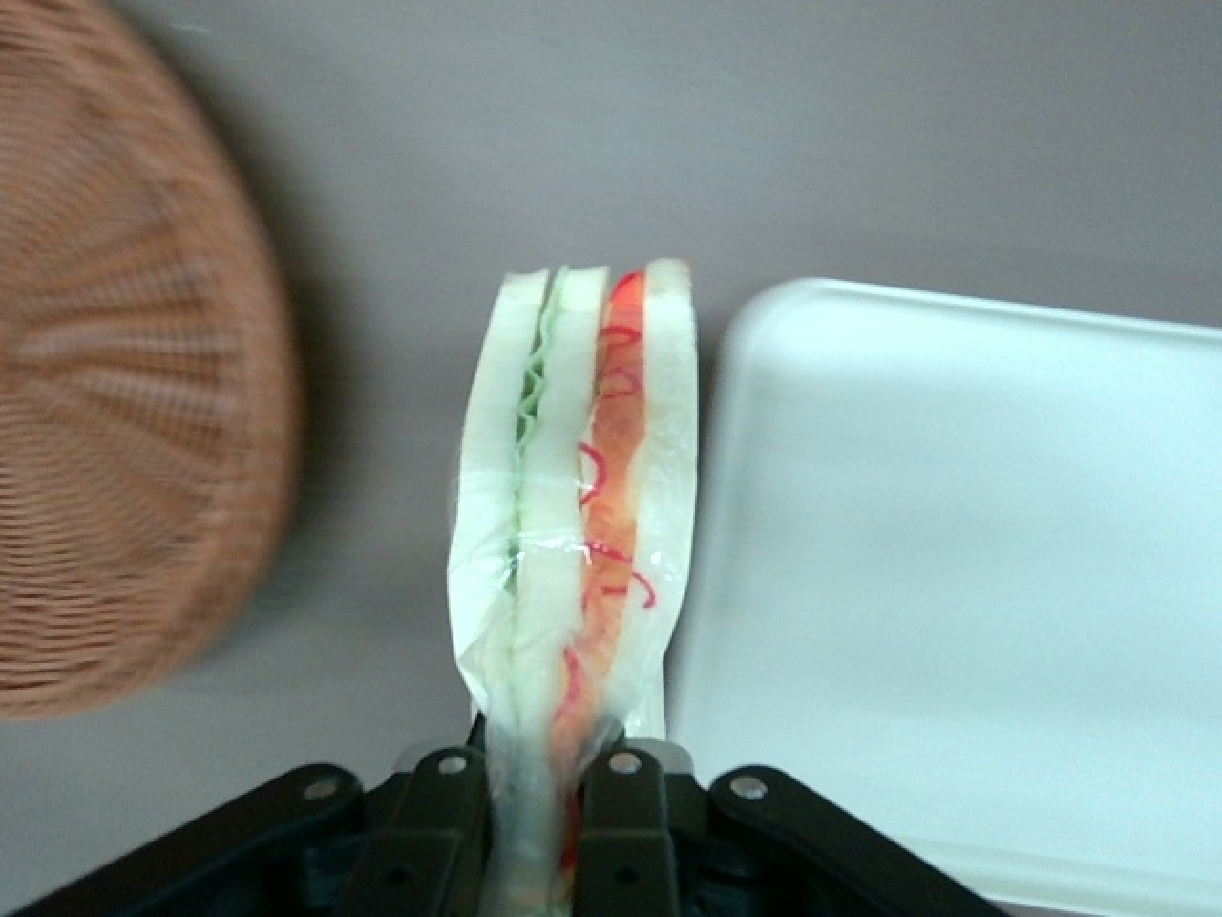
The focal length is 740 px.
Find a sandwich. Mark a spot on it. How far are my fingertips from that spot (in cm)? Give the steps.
Where the fingertips would meet: at (561, 705), depth ≈ 16.3 cm
Sandwich: at (573, 554), depth ≈ 13.3 cm
Ahead = object depth - fingertip depth = 13.3 - 16.3 = -3.0 cm
Right of the fingertips ≈ 0.5 cm
Down from the fingertips ≈ -3.7 cm
Straight-line distance = √(ahead² + right² + down²) = √((-3.0)² + 0.5² + (-3.7)²) = 4.8 cm
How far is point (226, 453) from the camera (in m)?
0.299
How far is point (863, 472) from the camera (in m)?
0.297
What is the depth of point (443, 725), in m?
0.347
